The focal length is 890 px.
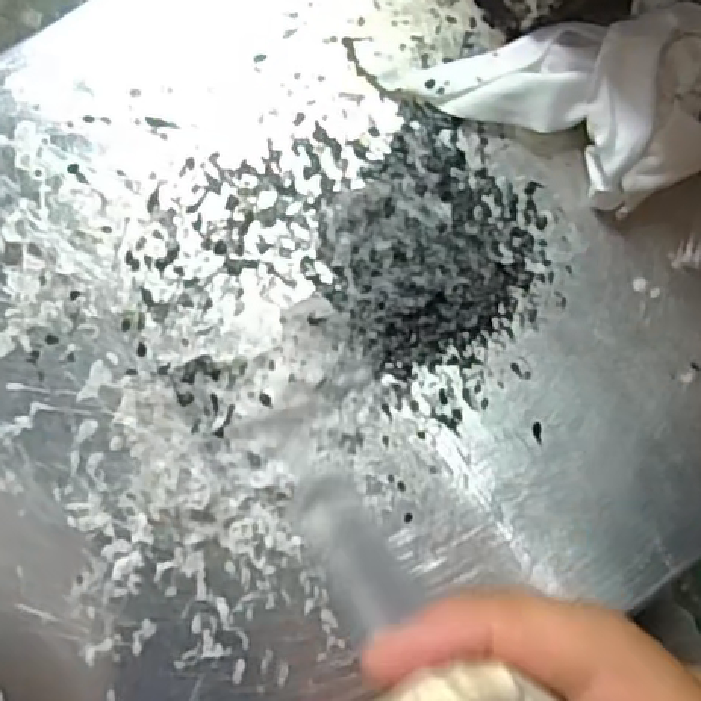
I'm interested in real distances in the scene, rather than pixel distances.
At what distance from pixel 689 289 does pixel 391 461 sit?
0.333ft

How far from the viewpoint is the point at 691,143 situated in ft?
0.763

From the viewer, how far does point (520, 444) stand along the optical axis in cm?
25.3

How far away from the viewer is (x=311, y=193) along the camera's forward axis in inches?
10.28

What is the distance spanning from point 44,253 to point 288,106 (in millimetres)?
81

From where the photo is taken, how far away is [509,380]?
0.837 feet

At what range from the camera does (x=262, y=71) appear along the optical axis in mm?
265

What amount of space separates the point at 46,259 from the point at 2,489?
64mm

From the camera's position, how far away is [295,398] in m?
0.242

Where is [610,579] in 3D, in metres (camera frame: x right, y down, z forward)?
(0.072, 0.063, 0.244)

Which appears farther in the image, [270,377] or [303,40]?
[303,40]

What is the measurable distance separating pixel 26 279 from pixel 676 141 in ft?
0.602

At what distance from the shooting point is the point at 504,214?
25.9 centimetres

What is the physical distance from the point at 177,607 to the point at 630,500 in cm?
12.8

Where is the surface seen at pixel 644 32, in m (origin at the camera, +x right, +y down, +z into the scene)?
(0.078, -0.084, 0.226)

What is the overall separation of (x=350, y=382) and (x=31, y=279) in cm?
9.4

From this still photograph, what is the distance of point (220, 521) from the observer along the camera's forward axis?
0.818ft

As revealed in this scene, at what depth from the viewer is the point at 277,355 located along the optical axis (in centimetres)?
24.2

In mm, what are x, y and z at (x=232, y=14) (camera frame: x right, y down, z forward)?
(-35, -100, 268)
